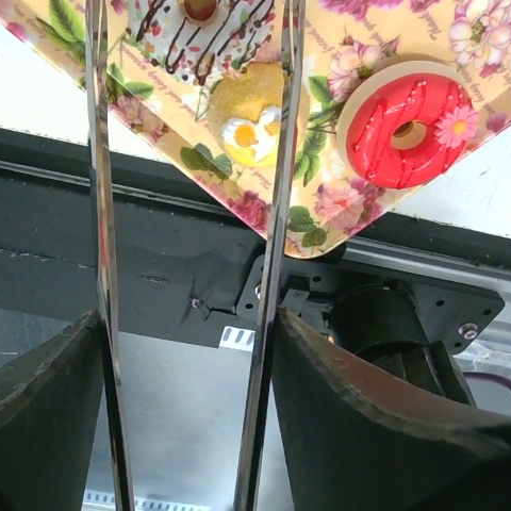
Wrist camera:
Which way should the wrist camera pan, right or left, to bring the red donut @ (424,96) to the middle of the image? Right
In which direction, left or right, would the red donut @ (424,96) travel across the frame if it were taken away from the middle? Right
